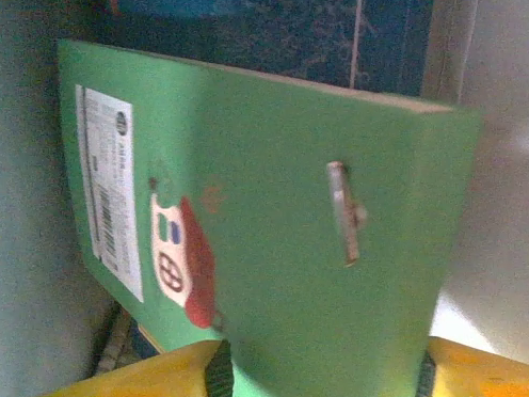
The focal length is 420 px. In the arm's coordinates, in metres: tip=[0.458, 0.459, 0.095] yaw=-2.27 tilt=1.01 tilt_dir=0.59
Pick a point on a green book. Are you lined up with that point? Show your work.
Green book: pixel (289, 265)
Spot straight below the gripper: (318, 359)
Offset right in the picture: about 0.002 m
Offset up in the picture: about 0.025 m
Picture right, in the arm's axes = (cos(yaw), sin(yaw)) = (cos(-2.27), sin(-2.27)) = (-0.644, -0.765)
Picture up, in the arm's axes = (-sin(yaw), cos(yaw)) = (0.765, -0.644)
Move = offset right * picture right + offset up * picture up = 0.002 * (-0.644, -0.765) + 0.025 * (0.765, -0.644) = (0.018, -0.018) m
Target = tip + move = (0.458, 0.459) + (0.018, -0.018) = (0.476, 0.441) m
Length of the move = sqrt(0.018^2 + (-0.018)^2) = 0.025 m
Lined up (within 0.02 m)? 0.025 >= 0.02, so no
